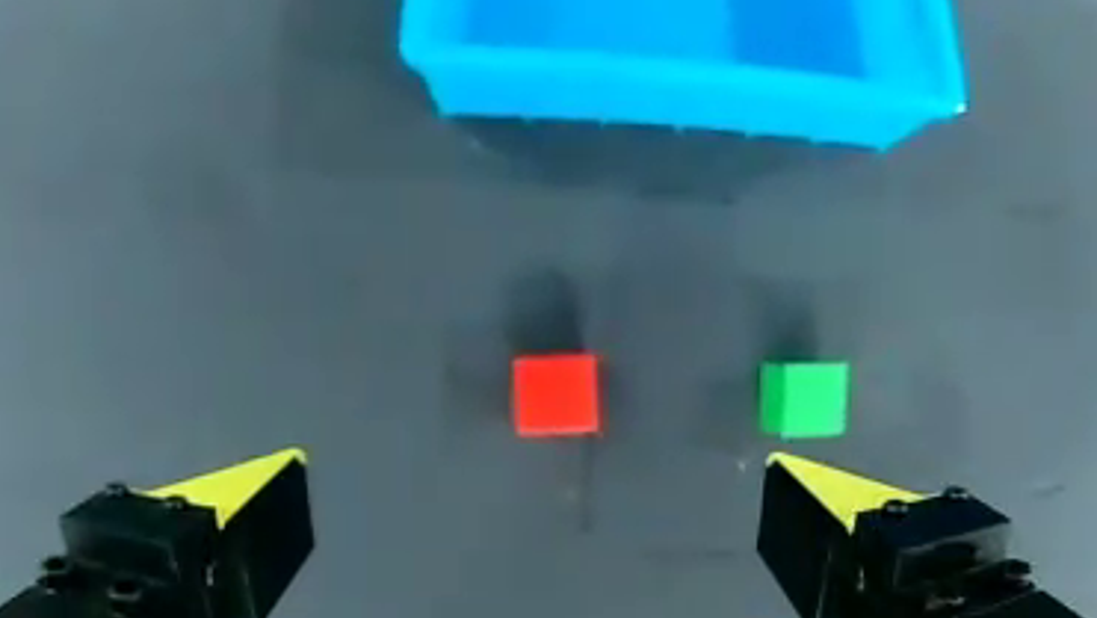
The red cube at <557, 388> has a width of 3.2 cm.
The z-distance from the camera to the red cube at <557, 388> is 23.3 cm.
